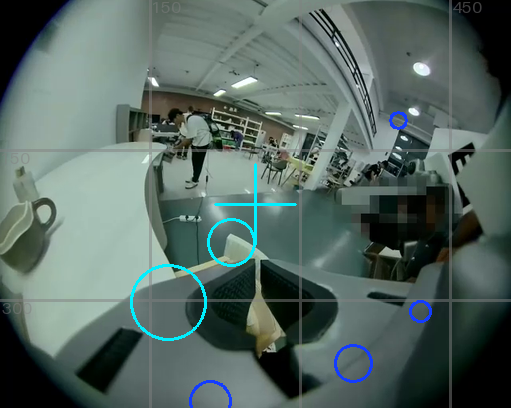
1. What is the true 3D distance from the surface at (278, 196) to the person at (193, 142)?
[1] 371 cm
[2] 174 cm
2
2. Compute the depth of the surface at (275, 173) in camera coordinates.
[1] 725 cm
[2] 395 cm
2
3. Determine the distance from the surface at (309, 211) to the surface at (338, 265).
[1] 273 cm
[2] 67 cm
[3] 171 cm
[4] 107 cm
4
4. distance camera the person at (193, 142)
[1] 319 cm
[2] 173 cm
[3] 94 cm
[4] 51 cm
2
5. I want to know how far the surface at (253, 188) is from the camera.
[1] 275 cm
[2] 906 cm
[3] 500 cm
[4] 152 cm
1
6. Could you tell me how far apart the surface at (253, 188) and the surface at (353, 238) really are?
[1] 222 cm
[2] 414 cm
1
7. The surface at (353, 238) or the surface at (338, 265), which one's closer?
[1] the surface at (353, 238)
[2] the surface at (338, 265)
2
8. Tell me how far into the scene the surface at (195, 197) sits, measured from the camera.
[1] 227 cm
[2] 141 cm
2
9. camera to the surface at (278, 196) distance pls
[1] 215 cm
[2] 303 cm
1
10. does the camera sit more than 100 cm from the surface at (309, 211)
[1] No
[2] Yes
2
